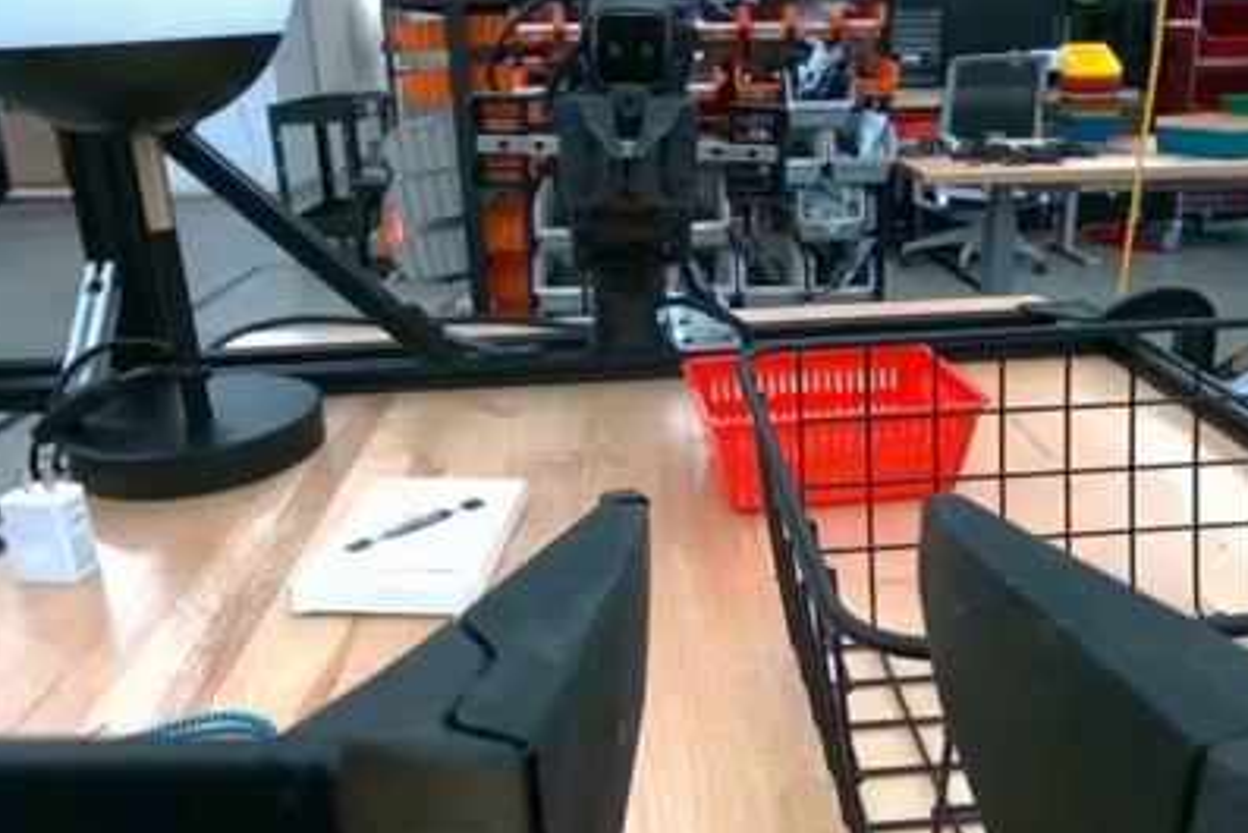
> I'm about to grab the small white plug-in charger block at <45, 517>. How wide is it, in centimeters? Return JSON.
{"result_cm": 3.9}
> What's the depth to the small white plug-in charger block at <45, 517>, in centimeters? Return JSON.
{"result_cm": 48.5}
